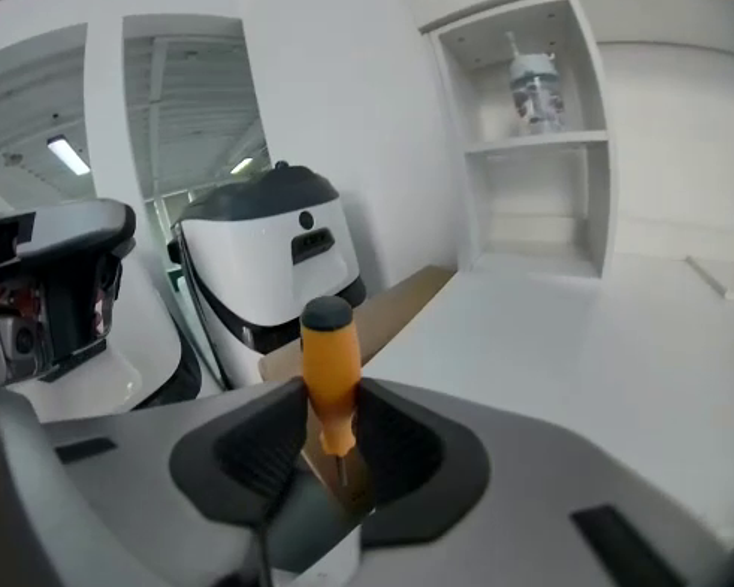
Give an estimate of the distance between the spot at column 272, row 127 and the screwdriver at column 331, row 371. (Unit: inches) Number only.
=> 56.0
Taking depth into account, what's the distance between the spot at column 447, row 238 and the spot at column 468, row 393 in inches? Number only.
=> 22.4
For this image, determine the depth of the screwdriver at column 331, row 371. (Unit: inches) Number only.
=> 4.0
Depth estimate for the spot at column 495, row 208, please. (Unit: inches) Number only.
=> 22.6
Find the distance between the spot at column 383, row 102 and the camera. (Unit: inches) Number only.
=> 23.8
Tell me the distance from the camera to the spot at column 174, row 111. (Unit: inches) Number only.
=> 61.4
